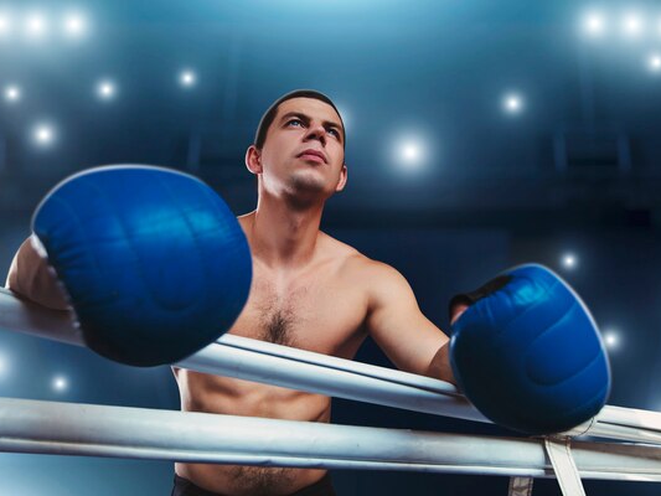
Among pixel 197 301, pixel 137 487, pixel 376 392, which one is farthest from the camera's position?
pixel 137 487

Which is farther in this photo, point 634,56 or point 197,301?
point 634,56

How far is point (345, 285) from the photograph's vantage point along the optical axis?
1.27 metres

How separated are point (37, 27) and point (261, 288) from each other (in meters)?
2.20

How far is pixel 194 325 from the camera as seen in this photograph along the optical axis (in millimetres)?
541

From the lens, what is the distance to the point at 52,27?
2776mm

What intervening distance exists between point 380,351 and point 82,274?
2.25m

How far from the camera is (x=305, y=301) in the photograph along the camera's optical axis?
125cm

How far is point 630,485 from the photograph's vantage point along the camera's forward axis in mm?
2731

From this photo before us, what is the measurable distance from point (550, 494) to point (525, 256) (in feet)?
3.60

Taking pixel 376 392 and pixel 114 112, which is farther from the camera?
pixel 114 112

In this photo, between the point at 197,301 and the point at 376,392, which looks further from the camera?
the point at 376,392

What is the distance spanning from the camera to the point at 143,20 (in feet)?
9.12

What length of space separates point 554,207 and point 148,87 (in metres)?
1.87

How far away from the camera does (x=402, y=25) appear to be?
2810mm

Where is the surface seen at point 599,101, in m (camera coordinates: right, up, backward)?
(1.20, 0.65, -2.77)

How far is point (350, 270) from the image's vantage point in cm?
131

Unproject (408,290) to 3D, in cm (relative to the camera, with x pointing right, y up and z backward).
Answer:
(16, -9, -127)

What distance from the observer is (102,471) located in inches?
100

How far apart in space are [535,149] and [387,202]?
694 mm

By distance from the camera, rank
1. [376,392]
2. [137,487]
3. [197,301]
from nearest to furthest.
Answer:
[197,301]
[376,392]
[137,487]

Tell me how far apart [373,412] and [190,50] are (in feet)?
5.92

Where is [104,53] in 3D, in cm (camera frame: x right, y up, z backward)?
(-102, 88, -280)
